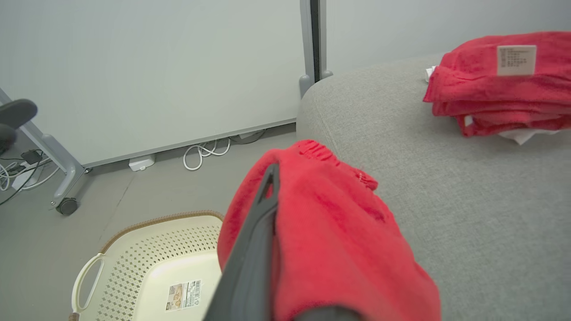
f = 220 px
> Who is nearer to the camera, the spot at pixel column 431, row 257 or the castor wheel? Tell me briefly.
Closer: the spot at pixel column 431, row 257
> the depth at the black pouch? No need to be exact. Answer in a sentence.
I don't see the black pouch anywhere in the frame.
